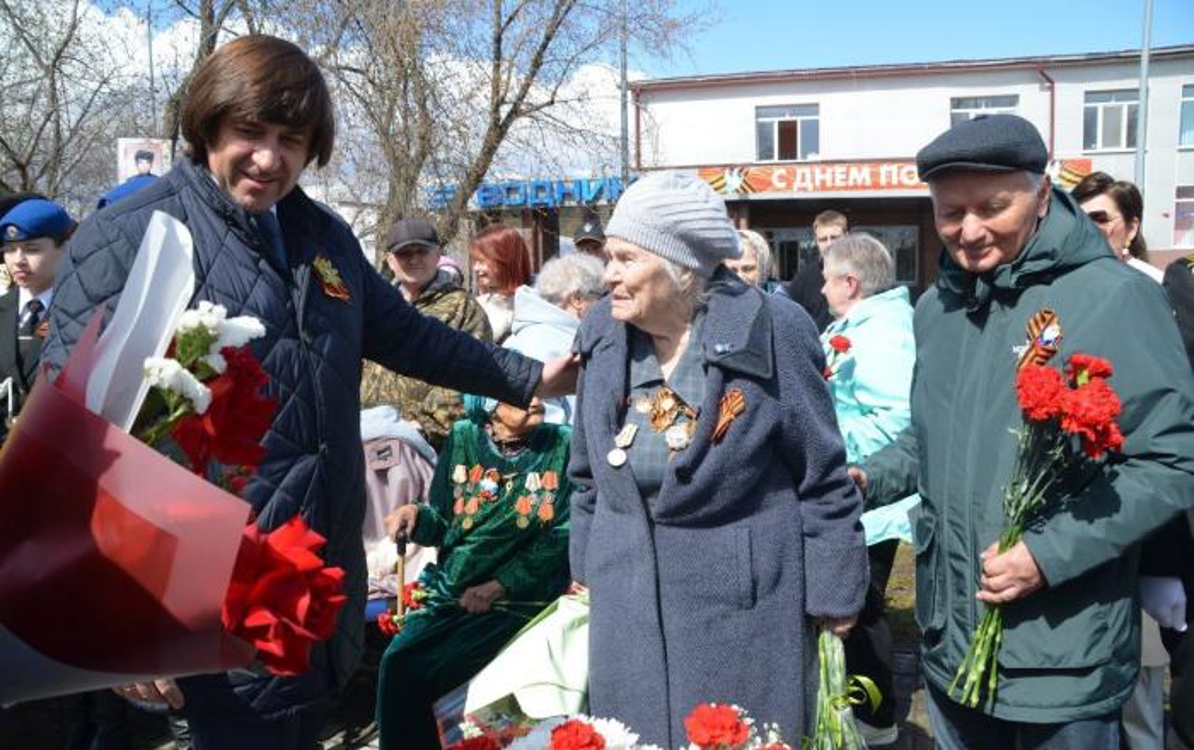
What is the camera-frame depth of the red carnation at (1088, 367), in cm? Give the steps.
Opposite edges: (1064, 369), (1113, 369)
True span parallel to the image plane ~ 9.5 cm
Apparent span = 1113 - 1064 = 49 px
Focal length ~ 1020 px
Depth = focal length * true span / apparent span = 1020 * 9.5 / 49 = 197.8 cm
